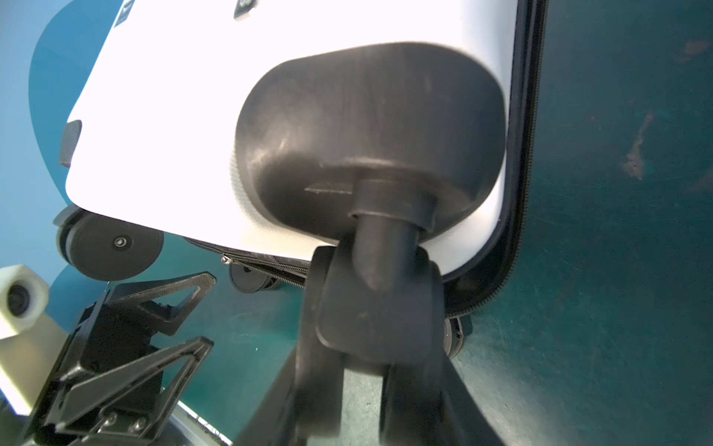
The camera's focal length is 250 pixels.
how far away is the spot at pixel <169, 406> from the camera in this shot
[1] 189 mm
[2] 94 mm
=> [1]
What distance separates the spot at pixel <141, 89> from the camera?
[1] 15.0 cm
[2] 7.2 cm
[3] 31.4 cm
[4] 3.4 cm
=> [1]
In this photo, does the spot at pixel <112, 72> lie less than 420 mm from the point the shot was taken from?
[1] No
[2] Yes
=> [2]
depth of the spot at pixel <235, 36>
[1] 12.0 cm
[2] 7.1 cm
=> [1]
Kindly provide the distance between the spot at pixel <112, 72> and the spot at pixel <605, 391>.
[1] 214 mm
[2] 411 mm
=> [2]
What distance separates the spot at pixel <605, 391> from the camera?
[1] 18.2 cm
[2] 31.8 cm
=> [1]
